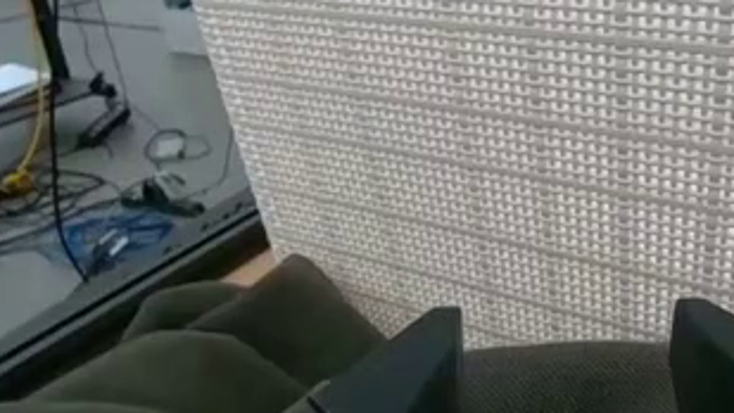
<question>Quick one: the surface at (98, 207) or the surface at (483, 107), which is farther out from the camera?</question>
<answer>surface at (98, 207)</answer>
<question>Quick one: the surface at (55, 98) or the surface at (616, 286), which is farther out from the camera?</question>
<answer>surface at (55, 98)</answer>
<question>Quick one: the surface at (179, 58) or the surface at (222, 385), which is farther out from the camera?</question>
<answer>surface at (179, 58)</answer>
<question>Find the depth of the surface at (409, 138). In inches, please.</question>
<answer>10.0</answer>
